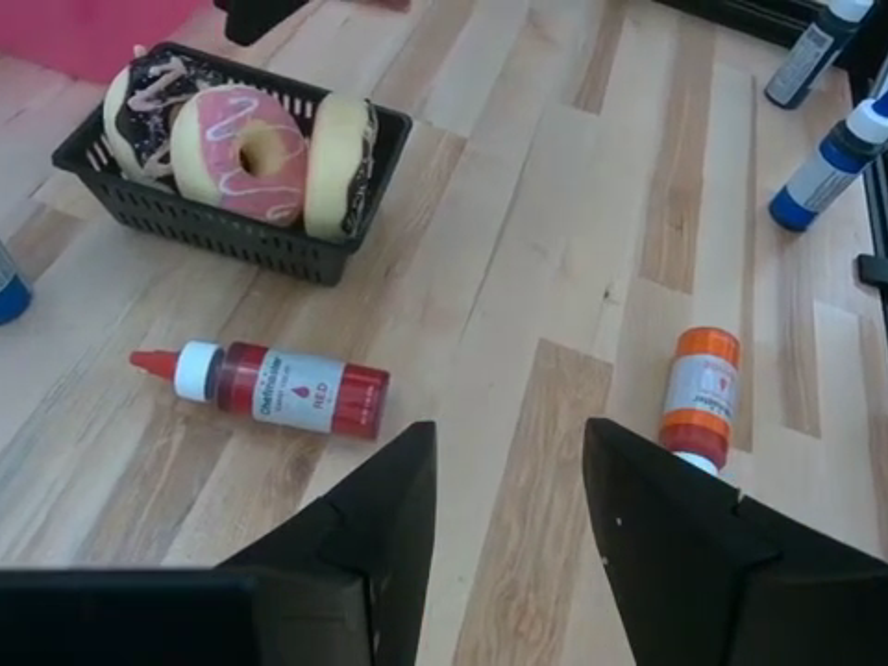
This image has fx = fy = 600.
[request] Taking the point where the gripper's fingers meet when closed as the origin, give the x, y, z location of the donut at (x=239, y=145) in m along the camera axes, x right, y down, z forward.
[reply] (-0.128, -0.121, 0.205)
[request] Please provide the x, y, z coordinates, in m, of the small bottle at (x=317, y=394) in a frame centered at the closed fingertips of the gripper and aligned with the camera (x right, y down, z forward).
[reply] (-0.077, 0.006, 0.165)
